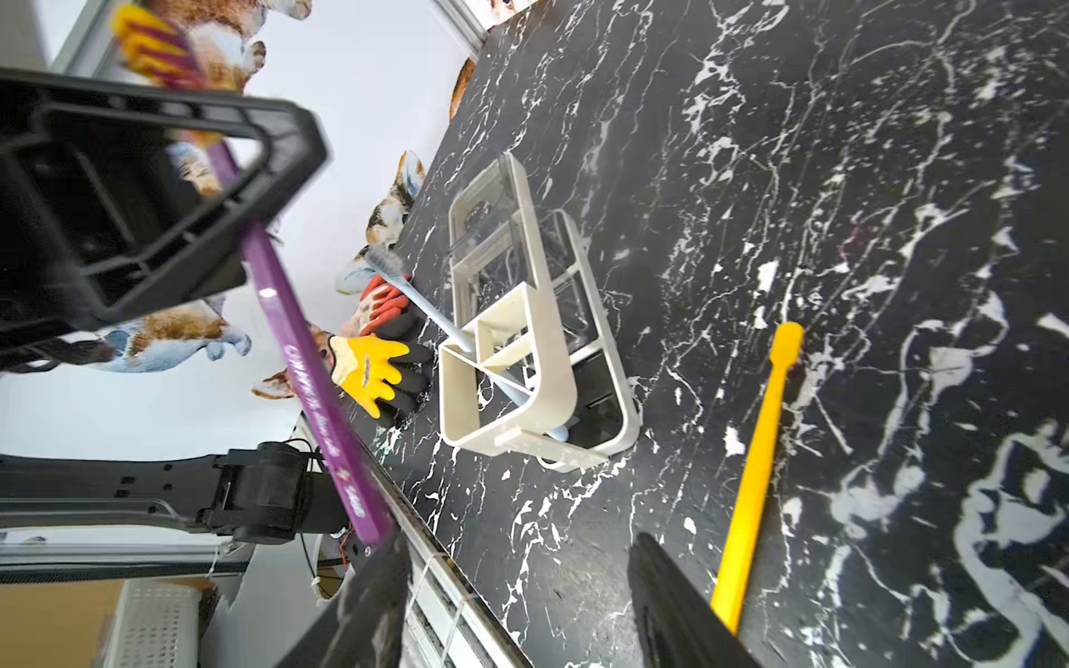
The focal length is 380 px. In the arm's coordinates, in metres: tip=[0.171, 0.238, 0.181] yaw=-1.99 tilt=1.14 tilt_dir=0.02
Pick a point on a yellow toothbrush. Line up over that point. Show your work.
Yellow toothbrush: at (729, 592)
Going straight down, the gripper lands at: (721, 557)
Offset right in the picture ≈ 0.000 m
Offset up in the picture ≈ -0.015 m
Picture right, in the arm's axes = (cos(yaw), sin(yaw)) = (cos(-1.99), sin(-1.99)) = (-0.407, -0.913)
Picture up, in the arm's axes = (-sin(yaw), cos(yaw)) = (0.913, -0.407)
Move = offset right × picture right + offset up × picture up = 0.000 × (-0.407, -0.913) + (-0.015) × (0.913, -0.407) = (-0.014, 0.006) m
Goal = tip + move = (0.171, 0.238) + (-0.014, 0.006) = (0.157, 0.244) m
Length of the move = √((-0.014)² + 0.006²) = 0.015 m
Lined up before the move (within 0.02 m)? 0.015 < 0.02, so yes
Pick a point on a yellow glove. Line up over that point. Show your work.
Yellow glove: at (380, 383)
Going straight down, the gripper lands at: (721, 557)
Offset right in the picture ≈ -0.365 m
Offset up in the picture ≈ 0.181 m
Picture right, in the arm's axes = (cos(yaw), sin(yaw)) = (cos(-1.99), sin(-1.99)) = (-0.407, -0.913)
Picture up, in the arm's axes = (-sin(yaw), cos(yaw)) = (0.913, -0.407)
Move = offset right × picture right + offset up × picture up = -0.365 × (-0.407, -0.913) + 0.181 × (0.913, -0.407) = (0.314, 0.260) m
Goal = tip + move = (0.171, 0.238) + (0.314, 0.260) = (0.485, 0.498) m
Length of the move = √(0.314² + 0.260²) = 0.408 m
Lined up before the move (within 0.02 m)? 0.408 ≥ 0.02, so no
